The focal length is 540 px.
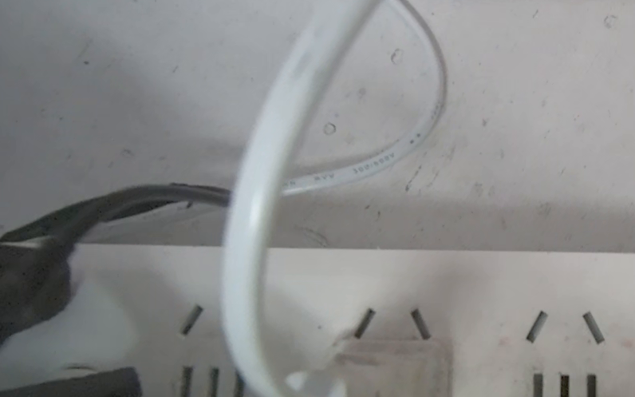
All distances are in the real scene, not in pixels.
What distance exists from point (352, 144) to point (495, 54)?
54 millimetres

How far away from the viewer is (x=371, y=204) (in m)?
0.172

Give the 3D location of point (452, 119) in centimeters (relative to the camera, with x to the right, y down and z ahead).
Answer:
(4.3, -2.4, 16.9)

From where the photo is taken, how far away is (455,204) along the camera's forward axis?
6.48 inches

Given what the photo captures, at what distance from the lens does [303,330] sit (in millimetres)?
141

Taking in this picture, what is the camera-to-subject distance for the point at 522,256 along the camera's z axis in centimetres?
13.2

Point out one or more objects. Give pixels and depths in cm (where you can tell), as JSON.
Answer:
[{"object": "white cord", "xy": [253, 161]}, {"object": "clear plug", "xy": [391, 390]}, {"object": "strip", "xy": [625, 293], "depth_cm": 12.1}]

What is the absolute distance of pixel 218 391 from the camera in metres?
0.147

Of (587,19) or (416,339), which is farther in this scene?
(587,19)

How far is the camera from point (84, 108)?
0.674ft

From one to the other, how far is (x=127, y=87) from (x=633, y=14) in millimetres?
166

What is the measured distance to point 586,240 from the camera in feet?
0.495

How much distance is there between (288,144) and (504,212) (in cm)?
10.5

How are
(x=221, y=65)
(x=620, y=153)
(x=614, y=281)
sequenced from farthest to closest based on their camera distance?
(x=221, y=65), (x=620, y=153), (x=614, y=281)

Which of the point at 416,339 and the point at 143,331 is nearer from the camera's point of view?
the point at 416,339

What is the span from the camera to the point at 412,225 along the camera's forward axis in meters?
0.167

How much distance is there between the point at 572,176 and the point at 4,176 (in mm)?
179

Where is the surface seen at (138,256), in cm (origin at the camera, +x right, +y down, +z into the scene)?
(-4.3, 1.5, 16.2)
